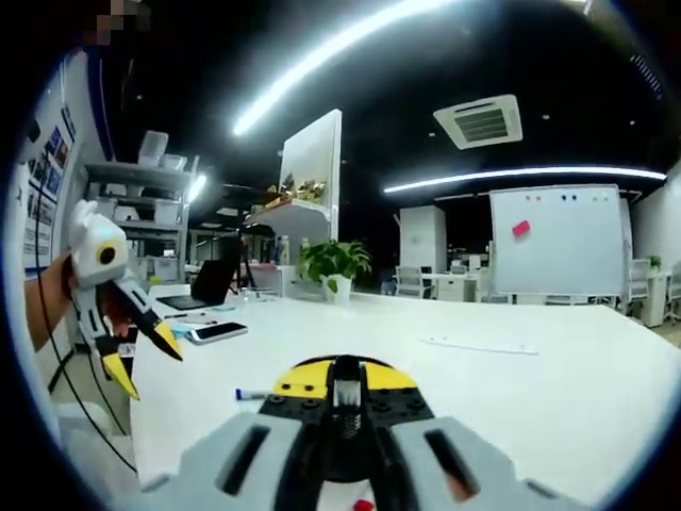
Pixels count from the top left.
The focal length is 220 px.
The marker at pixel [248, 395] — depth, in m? 0.234m
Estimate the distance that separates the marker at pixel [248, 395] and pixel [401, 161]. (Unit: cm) 393.6cm
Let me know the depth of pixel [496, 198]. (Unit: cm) 107.4cm
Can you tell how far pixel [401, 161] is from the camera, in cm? 357.0cm
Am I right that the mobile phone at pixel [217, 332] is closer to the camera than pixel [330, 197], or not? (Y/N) Y
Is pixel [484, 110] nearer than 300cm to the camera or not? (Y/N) Y
